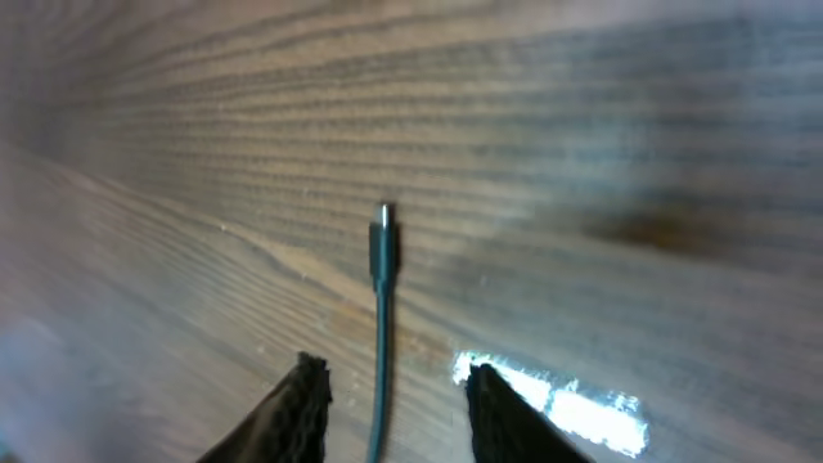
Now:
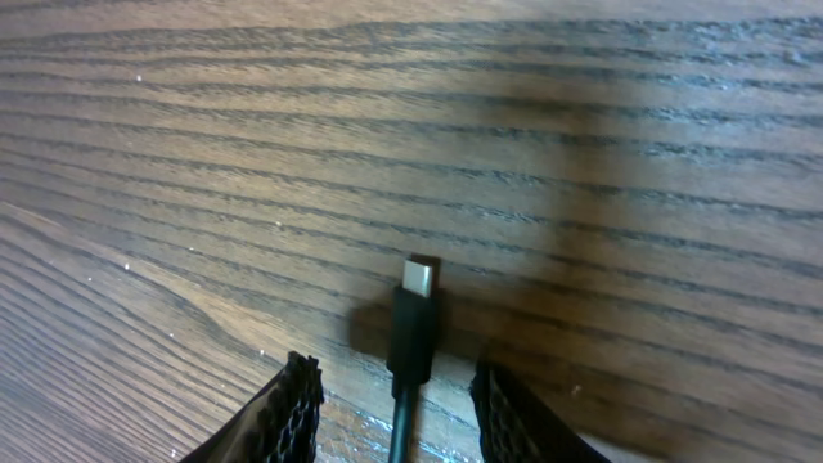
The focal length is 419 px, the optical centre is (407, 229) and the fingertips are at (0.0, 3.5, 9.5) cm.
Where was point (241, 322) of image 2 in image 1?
[290, 257]
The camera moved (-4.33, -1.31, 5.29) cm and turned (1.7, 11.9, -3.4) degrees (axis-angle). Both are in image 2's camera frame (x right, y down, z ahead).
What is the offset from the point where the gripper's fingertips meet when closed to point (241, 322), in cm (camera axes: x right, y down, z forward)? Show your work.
Same point in image 1: (290, 257)
Lens distortion: small
Corrected for the turn = (290, 257) rotated by (-1.7, -11.9, 3.4) degrees = (186, 262)
Shift in y = 262 − 322 = -60 px
Pixels from centre = 262 − 229 = 33 px
Depth = (focal length × move down − pixels from centre × move ahead) / shift = (419 × (-1.31) − 33 × 5.29) / (-60) = (-548.89 − 174.57) / (-60) = -723.46 / (-60) = 12.1 cm
Right of the camera = (x − centre x) × depth / focal length = (241 − 407) × 12.1 / 419 = -4.8 cm
Down from the camera = (y − centre y) × depth / focal length = (322 − 229) × 12.1 / 419 = 2.7 cm
From the fingertips = (right, down, depth) − fingertips = (-4.8, 2.7, 12.1) − (0.0, 3.5, 9.5) = (-4.8, -0.8, 2.6) cm
Between the fingers? no
